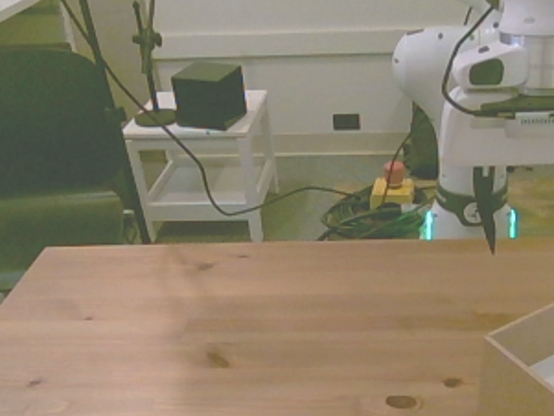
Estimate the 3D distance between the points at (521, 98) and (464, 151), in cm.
7.3
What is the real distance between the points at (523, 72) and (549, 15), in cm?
5.2
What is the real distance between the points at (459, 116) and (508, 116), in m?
0.049
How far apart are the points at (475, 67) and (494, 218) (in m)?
0.159
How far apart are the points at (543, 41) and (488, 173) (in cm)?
13.9
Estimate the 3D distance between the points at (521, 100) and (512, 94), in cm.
1.5
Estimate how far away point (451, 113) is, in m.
0.689
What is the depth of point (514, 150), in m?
0.710
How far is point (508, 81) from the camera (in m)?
0.662
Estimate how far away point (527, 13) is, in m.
0.638
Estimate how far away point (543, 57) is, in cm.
64.4
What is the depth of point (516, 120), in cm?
69.9
